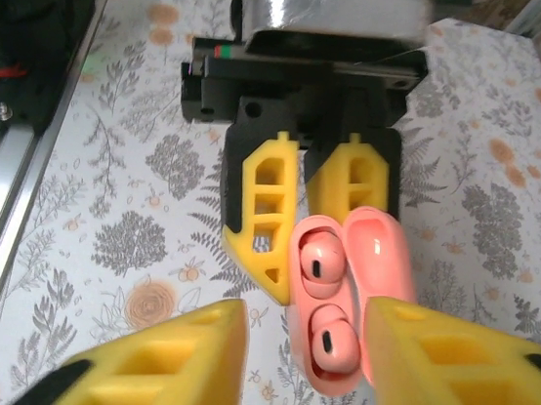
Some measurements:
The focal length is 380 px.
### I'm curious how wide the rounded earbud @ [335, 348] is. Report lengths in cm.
The rounded earbud @ [335, 348]: about 1.5 centimeters.

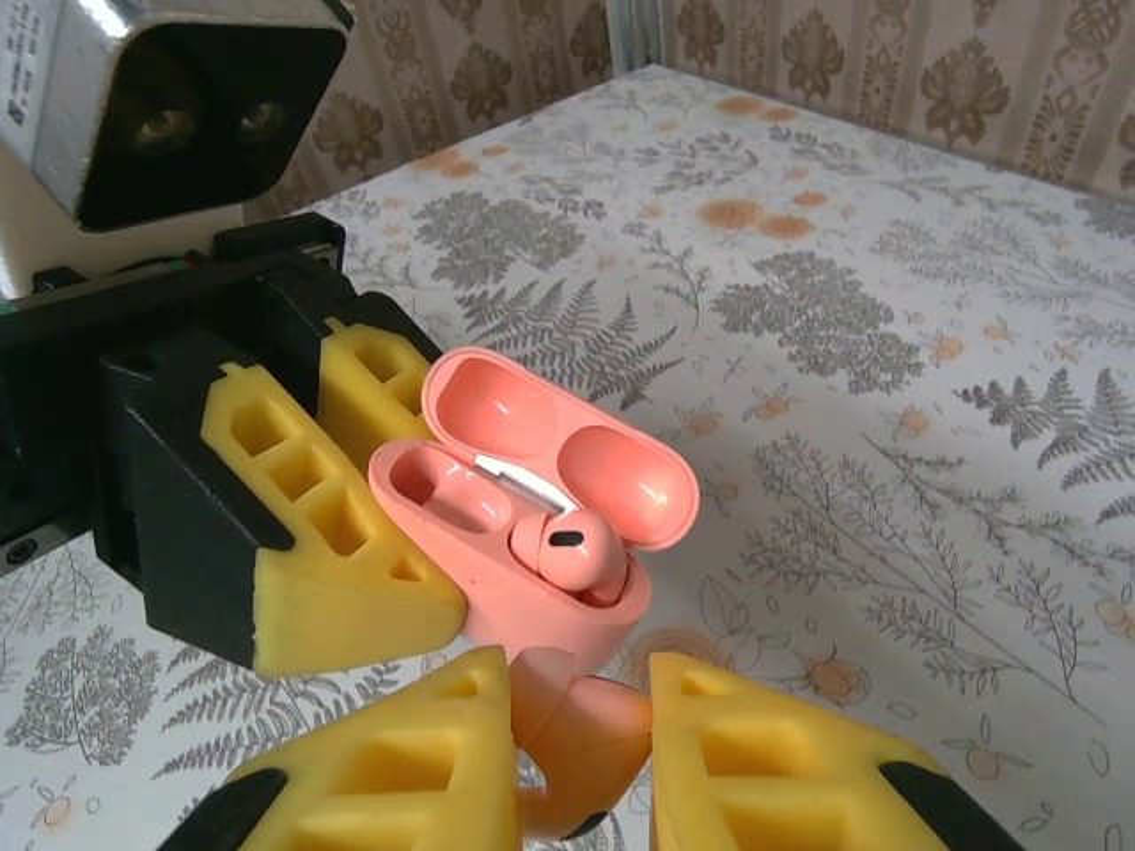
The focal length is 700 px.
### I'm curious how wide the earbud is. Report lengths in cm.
The earbud: about 1.4 centimeters.

